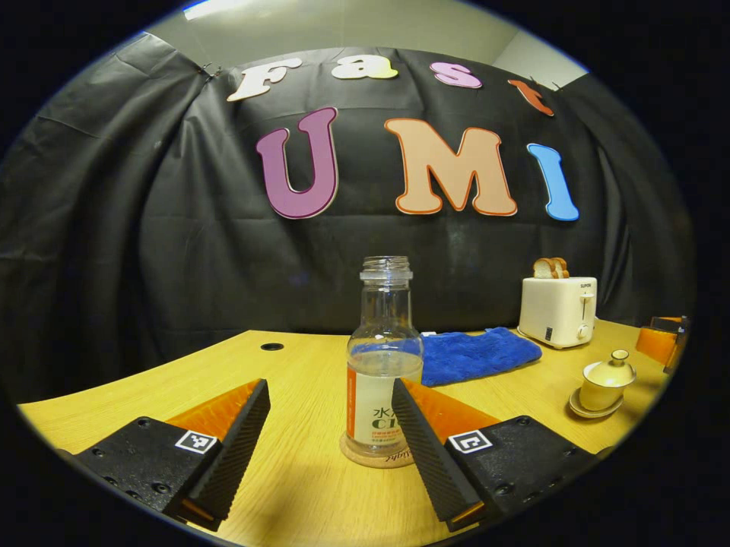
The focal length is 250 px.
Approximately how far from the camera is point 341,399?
0.910 ft

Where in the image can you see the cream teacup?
(604, 380)

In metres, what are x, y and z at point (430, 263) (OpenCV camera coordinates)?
(0.154, -0.028, 0.560)

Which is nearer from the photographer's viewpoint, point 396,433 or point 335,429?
point 396,433

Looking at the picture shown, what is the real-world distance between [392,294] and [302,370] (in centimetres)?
29.7

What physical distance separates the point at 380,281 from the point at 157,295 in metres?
0.695

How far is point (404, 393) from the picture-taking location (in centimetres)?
12.6

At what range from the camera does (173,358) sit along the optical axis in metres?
0.528

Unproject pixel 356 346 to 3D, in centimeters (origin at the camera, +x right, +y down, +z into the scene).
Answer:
(-0.5, 5.6, 15.8)

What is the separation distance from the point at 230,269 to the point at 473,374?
602 millimetres

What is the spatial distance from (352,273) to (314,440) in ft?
1.401

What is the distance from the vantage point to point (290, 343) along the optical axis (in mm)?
519

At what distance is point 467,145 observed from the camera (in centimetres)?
54.4

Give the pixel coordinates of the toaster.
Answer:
(557,311)

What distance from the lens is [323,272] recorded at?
22.47 inches

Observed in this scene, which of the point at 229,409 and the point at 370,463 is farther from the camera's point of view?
the point at 370,463

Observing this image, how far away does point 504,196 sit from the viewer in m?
0.548

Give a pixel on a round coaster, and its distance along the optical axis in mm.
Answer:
[370,462], 147 mm

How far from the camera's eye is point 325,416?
0.767 ft

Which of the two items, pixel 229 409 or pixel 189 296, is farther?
pixel 189 296
